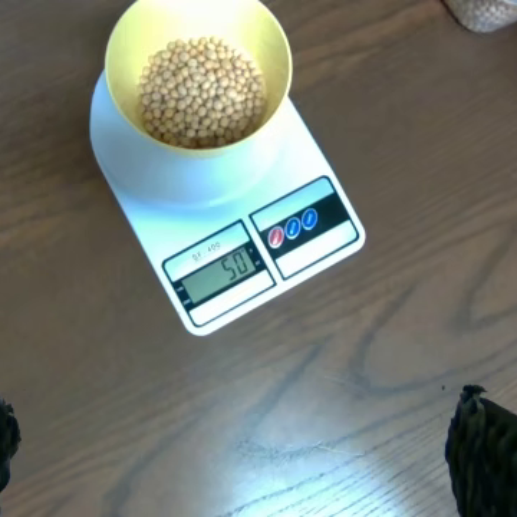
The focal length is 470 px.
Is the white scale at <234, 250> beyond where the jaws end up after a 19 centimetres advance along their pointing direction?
yes

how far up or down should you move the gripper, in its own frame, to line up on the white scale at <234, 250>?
down by 7.3 centimetres

